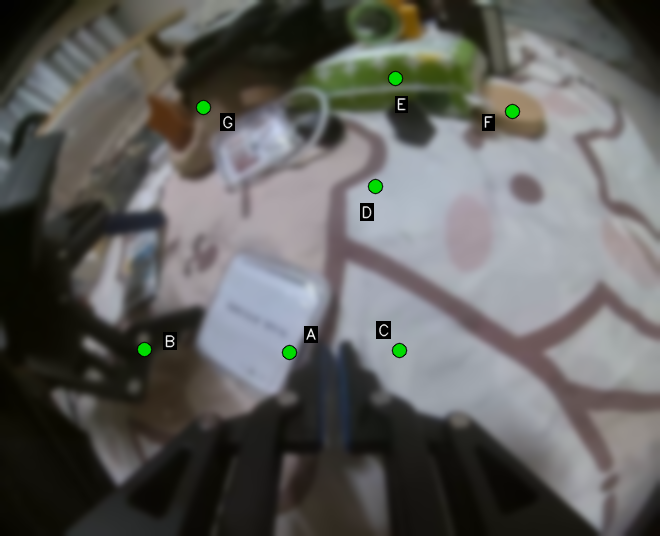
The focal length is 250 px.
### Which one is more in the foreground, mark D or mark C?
Mark C

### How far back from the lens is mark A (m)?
About 0.121 meters

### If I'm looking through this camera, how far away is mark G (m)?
About 0.181 meters

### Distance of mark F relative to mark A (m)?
About 0.232 meters

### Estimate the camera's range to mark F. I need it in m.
About 0.125 meters

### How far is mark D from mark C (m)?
About 0.098 meters

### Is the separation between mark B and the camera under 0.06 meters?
Nope

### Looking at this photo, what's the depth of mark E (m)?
About 0.143 meters

